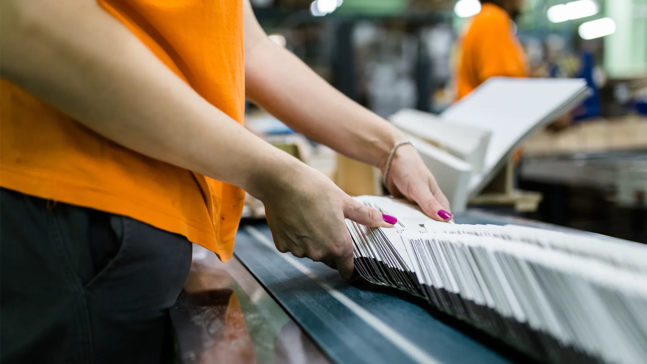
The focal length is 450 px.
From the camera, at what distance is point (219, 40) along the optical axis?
22.4 inches

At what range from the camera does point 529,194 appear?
5.14 ft

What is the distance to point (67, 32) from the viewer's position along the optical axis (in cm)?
42

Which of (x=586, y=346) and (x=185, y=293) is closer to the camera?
(x=586, y=346)

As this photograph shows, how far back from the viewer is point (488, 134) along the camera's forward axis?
126 cm

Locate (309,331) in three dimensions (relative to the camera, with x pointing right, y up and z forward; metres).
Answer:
(-0.01, -0.16, 0.48)

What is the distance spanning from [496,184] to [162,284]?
139cm

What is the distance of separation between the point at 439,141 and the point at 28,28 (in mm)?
1138

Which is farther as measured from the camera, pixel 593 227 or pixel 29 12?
pixel 593 227

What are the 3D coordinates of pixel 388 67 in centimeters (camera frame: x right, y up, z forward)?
(60, 106, 418)

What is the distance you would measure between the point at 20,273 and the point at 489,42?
87.6 inches

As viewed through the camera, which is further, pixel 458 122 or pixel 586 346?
pixel 458 122

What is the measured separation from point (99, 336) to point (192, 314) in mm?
112

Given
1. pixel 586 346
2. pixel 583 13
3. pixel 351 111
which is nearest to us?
pixel 586 346

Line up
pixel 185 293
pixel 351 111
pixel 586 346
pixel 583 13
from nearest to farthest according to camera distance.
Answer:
1. pixel 586 346
2. pixel 185 293
3. pixel 351 111
4. pixel 583 13

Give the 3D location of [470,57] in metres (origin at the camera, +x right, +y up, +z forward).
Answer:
(0.76, 0.65, 2.34)

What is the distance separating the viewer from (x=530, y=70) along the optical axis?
365 cm

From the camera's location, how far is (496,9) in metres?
2.24

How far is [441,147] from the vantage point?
136 cm

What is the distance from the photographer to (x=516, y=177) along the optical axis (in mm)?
2885

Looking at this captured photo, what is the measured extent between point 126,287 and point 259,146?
8.2 inches

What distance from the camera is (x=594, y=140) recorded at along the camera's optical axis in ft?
10.5

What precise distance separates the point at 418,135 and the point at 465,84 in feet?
3.84
